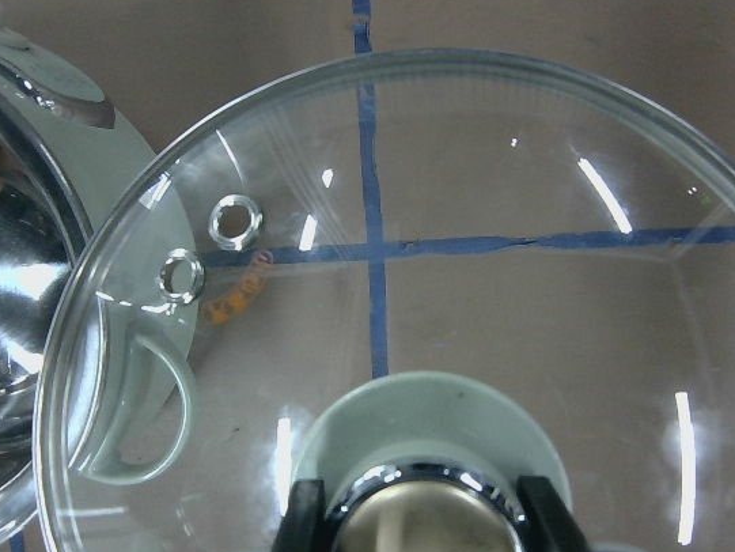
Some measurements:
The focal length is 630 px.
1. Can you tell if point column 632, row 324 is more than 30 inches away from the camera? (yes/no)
No
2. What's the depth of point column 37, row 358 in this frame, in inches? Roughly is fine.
14 inches
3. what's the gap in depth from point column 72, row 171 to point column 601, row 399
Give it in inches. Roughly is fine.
5 inches
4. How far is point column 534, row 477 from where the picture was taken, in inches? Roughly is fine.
6 inches
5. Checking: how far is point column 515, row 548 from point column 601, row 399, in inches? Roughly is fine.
11 inches
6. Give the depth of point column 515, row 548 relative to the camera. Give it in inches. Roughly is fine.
5 inches
